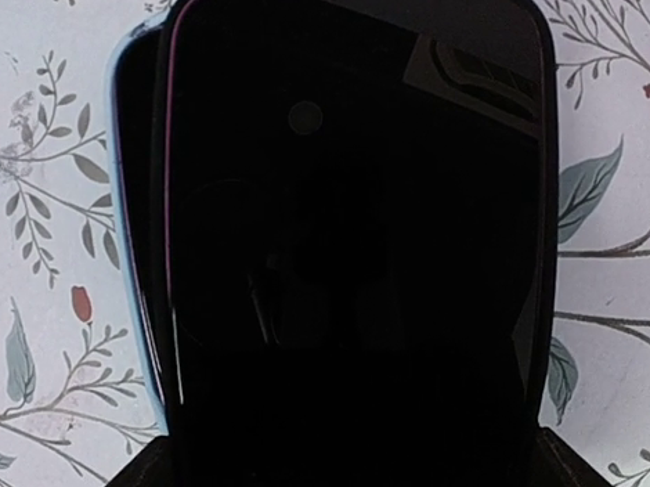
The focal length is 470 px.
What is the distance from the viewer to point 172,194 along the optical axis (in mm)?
87

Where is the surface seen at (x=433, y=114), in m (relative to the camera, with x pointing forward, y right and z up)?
(0.085, 0.021, 0.024)

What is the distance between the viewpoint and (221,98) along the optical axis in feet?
0.277

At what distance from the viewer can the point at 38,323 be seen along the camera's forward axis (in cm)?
11.4

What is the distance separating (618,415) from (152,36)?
15.2 centimetres

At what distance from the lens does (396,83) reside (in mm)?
85

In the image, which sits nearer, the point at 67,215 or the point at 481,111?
the point at 481,111

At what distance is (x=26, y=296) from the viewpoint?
0.371ft

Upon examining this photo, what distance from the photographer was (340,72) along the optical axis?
8.5cm

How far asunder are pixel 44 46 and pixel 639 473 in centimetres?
21.2

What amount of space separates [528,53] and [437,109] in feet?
0.076

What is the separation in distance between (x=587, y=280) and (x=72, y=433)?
0.480ft

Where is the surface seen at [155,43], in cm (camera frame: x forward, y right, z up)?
(9.2, -3.7, 4.3)

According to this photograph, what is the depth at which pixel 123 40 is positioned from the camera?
0.105 m

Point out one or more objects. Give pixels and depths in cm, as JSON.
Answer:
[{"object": "pale blue case", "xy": [130, 210], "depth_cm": 9.9}]

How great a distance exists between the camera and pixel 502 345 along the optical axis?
0.089 m
